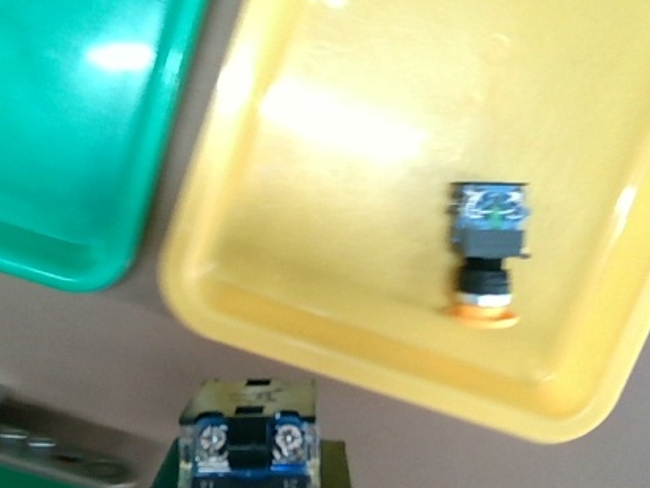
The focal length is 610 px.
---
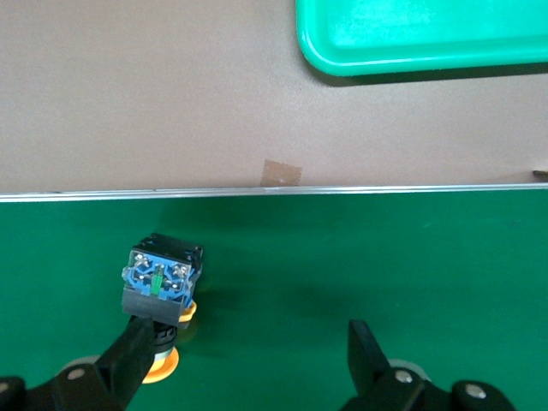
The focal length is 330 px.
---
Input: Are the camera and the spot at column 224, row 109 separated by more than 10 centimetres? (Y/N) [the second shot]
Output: Y
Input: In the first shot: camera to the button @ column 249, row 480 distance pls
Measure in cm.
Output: 11.9
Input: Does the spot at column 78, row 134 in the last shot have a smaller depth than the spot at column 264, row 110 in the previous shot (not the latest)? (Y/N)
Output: Y
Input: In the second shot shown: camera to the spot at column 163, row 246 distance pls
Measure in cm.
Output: 18.4
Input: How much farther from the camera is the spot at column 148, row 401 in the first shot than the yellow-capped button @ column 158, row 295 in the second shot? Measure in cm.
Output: 17.7
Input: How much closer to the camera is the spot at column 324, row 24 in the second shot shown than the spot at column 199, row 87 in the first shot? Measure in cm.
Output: 9.6
